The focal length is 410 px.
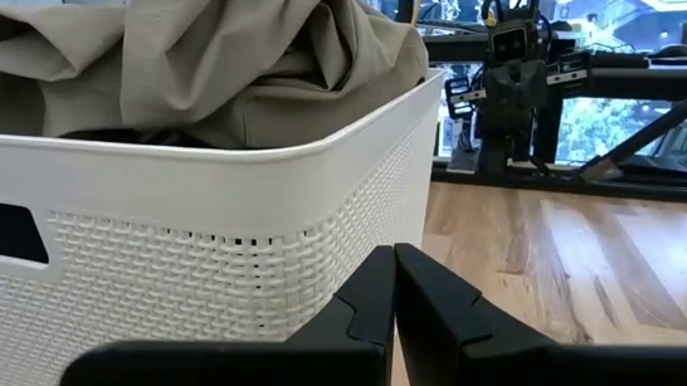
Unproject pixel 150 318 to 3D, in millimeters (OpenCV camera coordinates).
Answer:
(-65, 43, 138)

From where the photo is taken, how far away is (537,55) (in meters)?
0.515

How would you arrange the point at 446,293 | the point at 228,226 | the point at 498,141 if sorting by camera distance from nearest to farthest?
the point at 446,293
the point at 228,226
the point at 498,141

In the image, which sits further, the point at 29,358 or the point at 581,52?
the point at 581,52

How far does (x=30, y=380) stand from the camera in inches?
6.44

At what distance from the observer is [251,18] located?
192mm

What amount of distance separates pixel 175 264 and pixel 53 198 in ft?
0.145

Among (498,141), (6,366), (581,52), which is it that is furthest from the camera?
(498,141)

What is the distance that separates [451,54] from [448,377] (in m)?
1.389

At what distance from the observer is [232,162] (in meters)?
0.109

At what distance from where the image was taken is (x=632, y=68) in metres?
1.097

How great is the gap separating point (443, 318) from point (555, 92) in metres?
0.568

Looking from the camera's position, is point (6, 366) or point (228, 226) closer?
point (228, 226)

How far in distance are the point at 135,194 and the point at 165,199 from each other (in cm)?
1.0

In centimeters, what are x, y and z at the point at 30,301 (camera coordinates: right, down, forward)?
(-11.4, 3.9, 14.7)

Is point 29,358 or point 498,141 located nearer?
point 29,358

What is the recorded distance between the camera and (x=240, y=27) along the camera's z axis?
7.48 inches

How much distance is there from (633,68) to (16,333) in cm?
137.1

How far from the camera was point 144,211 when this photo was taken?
0.400ft

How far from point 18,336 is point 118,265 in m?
0.065

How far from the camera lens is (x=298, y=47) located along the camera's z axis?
8.62 inches

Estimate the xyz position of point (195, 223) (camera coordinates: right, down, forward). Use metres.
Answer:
(-0.043, 0.009, 0.119)

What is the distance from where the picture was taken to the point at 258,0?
0.198 metres
